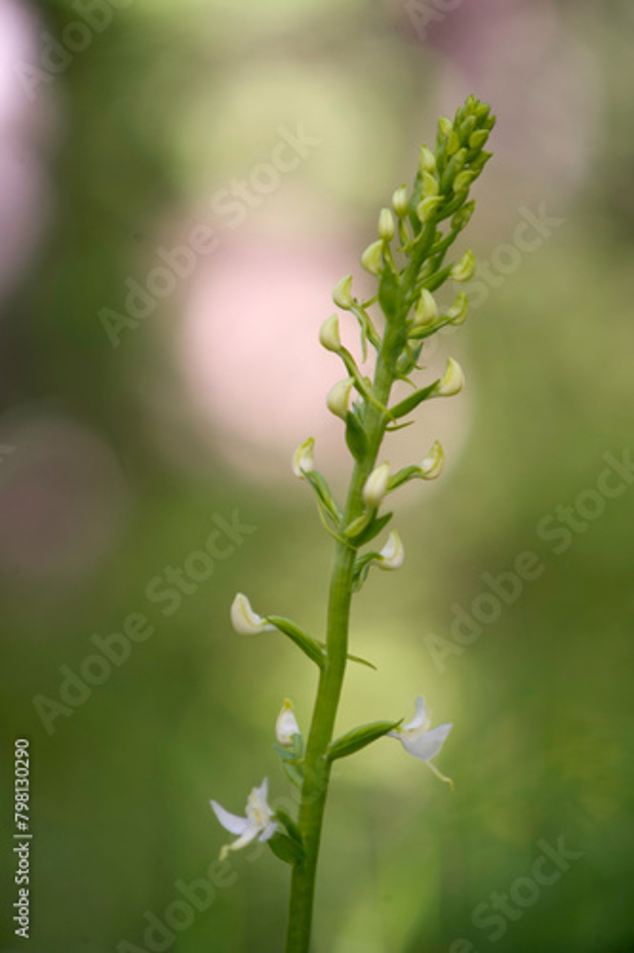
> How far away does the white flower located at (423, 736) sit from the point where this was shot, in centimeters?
25.5 cm
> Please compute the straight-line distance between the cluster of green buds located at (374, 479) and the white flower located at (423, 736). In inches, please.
1.8 in
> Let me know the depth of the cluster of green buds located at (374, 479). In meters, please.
0.244 m
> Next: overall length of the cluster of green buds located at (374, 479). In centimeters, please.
13.6 cm
